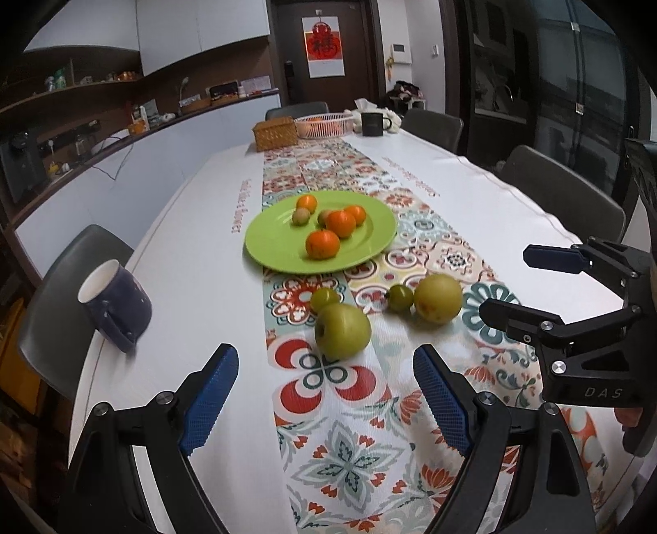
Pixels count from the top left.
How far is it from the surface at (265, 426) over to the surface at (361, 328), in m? Looks like 0.115 meters.
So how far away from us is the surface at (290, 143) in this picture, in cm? 83.1 centimeters from the camera.
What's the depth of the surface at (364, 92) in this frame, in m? 1.926 meters.
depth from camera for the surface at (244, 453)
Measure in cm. I'd say 16.0 centimeters.
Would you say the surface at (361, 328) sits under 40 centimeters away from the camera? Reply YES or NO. YES
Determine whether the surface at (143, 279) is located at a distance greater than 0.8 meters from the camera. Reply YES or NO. NO
